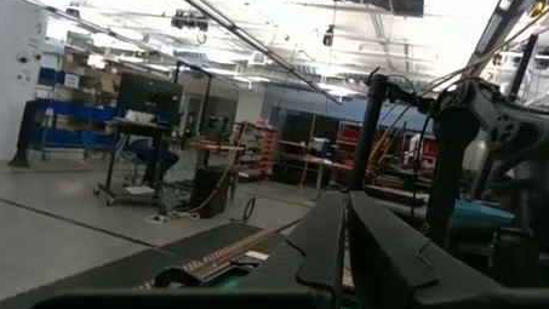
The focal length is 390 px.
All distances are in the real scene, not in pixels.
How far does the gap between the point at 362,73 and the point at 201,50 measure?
2192 millimetres

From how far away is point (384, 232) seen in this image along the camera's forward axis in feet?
0.254

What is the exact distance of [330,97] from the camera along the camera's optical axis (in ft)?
17.032

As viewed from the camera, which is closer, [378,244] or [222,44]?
[378,244]

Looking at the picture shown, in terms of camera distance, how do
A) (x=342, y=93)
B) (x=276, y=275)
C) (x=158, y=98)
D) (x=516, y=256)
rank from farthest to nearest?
1. (x=342, y=93)
2. (x=158, y=98)
3. (x=516, y=256)
4. (x=276, y=275)

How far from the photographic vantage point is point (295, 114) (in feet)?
16.890

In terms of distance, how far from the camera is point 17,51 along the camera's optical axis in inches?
169.34

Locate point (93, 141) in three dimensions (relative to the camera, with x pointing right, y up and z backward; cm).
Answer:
(-218.2, 16.7, -497.0)

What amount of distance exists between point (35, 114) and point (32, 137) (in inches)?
10.61

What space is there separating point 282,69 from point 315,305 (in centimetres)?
538.5

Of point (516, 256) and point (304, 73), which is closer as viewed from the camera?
point (516, 256)

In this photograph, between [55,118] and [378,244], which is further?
[55,118]

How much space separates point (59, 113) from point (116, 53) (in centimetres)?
120.3

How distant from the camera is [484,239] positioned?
0.350 m

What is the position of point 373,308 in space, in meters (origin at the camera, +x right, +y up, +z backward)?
(0.020, -0.030, -0.077)

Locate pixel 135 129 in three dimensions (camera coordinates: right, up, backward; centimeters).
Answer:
(-132.6, 24.8, -388.9)

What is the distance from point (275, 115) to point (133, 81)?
1946mm

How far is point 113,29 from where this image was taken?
529.9 centimetres

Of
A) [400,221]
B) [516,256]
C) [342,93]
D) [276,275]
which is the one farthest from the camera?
[342,93]

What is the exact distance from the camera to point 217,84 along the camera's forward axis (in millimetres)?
5332

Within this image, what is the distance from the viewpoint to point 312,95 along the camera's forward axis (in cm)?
523.0

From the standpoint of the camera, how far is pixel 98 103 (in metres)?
4.944
